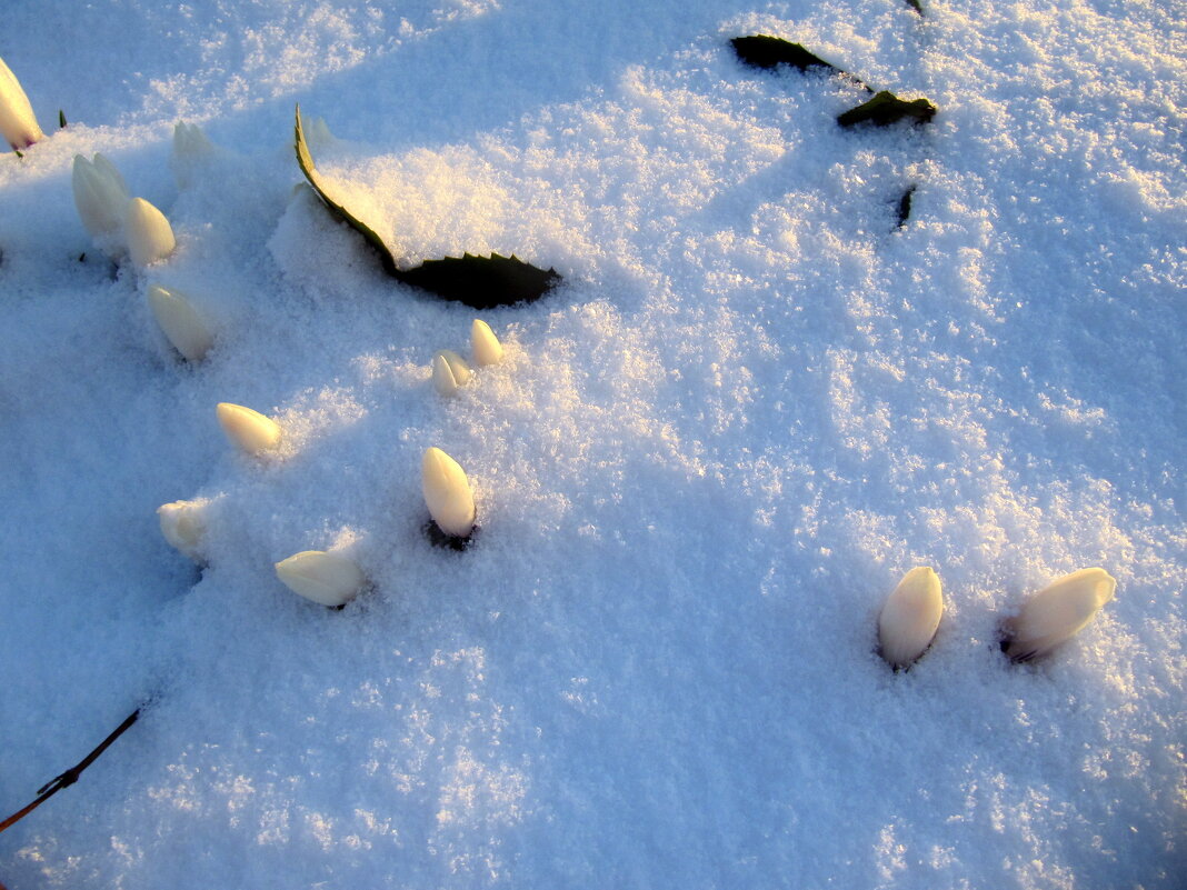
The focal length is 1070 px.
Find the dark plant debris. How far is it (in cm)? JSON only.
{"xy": [447, 269], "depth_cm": 29.9}
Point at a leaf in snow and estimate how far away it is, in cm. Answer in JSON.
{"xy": [888, 110], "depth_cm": 32.2}
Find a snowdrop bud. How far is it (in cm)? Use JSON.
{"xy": [1058, 612], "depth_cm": 24.4}
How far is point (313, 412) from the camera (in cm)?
28.6
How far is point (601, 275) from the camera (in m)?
0.30
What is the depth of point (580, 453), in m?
0.28
